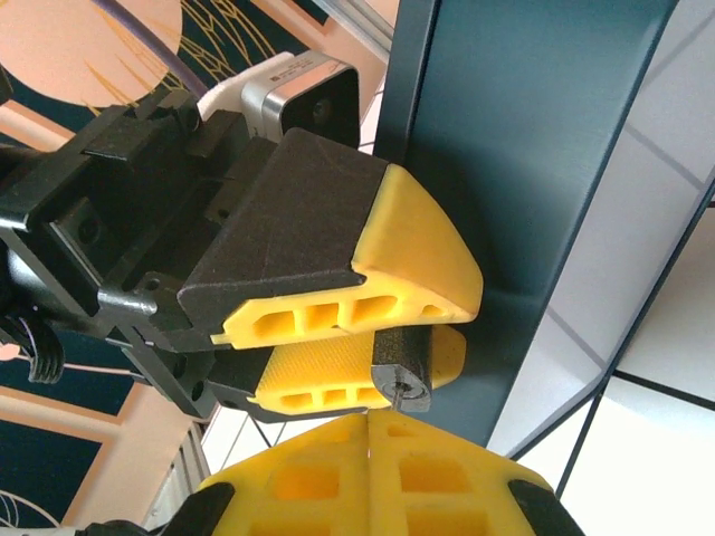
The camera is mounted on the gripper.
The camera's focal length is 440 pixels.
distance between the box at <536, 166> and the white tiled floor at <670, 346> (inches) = 6.7
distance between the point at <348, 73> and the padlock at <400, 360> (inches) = 4.3
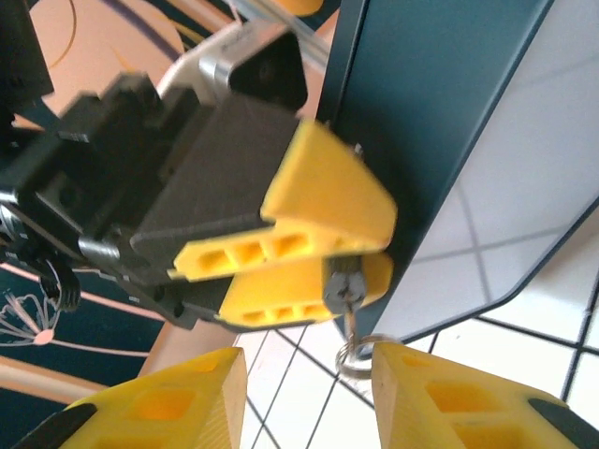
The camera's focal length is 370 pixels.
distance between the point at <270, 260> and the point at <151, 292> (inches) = 2.1
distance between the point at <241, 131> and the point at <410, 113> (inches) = 2.0
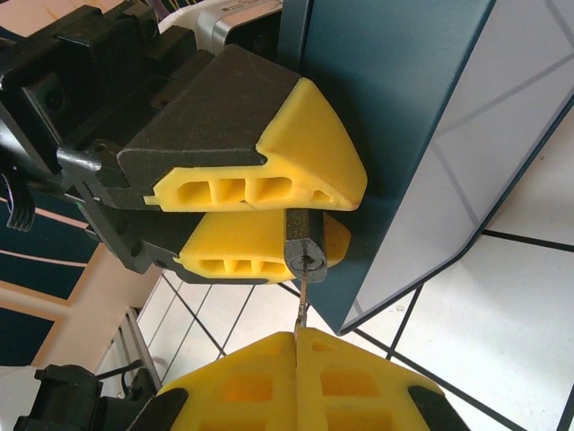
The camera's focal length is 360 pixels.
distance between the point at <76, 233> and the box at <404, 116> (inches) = 26.9
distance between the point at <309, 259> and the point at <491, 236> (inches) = 6.8
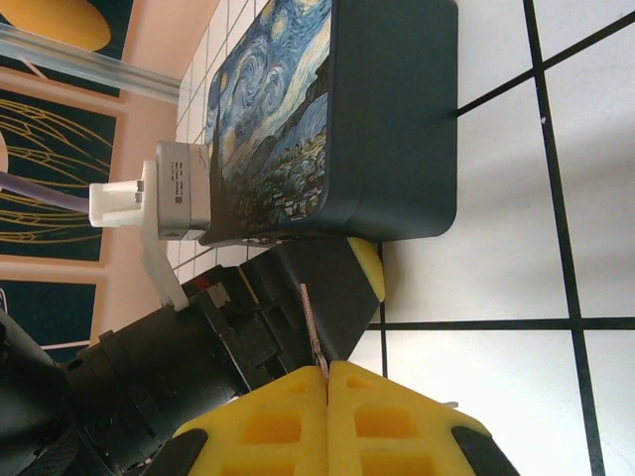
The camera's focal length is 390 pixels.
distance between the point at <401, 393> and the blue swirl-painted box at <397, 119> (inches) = 4.8
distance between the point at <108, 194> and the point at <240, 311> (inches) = 3.6
